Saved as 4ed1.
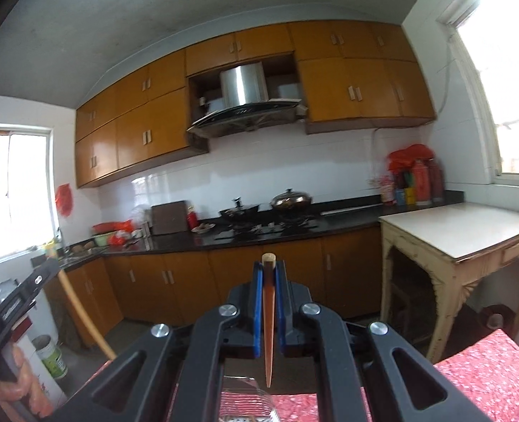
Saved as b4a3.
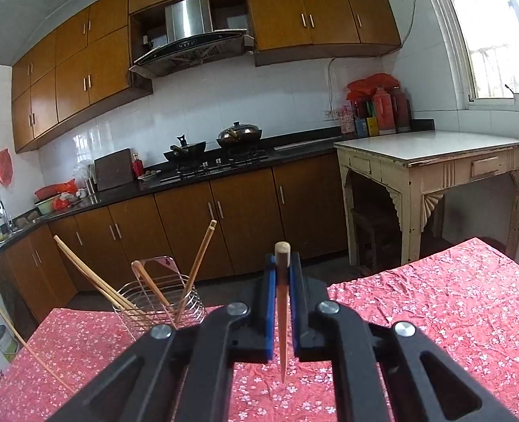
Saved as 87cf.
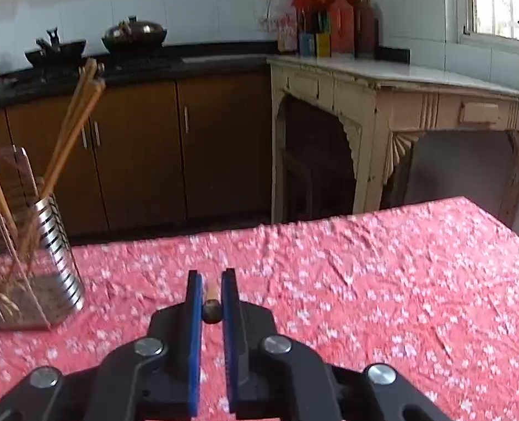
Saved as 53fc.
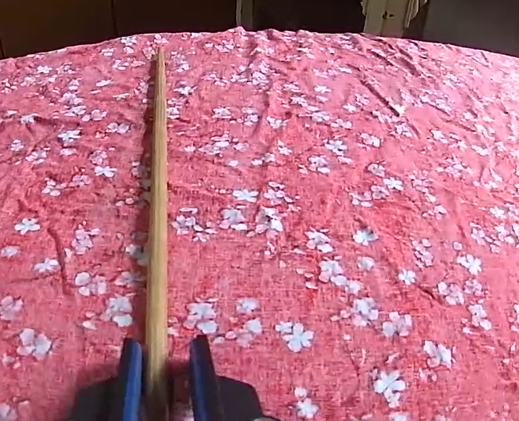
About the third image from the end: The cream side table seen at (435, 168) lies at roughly 0.59 m from the camera.
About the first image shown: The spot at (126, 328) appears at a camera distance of 1.50 m.
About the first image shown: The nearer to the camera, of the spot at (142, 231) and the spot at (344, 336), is the spot at (344, 336).
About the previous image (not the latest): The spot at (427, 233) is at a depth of 0.45 m.
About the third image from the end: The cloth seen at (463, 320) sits 0.26 m from the camera.
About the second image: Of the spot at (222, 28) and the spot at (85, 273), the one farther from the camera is the spot at (222, 28).
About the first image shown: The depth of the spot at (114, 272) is 1.57 m.
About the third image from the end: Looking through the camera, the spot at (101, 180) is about 1.81 m away.
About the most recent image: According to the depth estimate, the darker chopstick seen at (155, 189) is 0.17 m from the camera.
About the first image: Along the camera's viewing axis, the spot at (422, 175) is 1.25 m out.
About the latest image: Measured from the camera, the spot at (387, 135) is 0.23 m away.
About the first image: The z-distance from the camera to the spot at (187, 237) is 1.68 m.
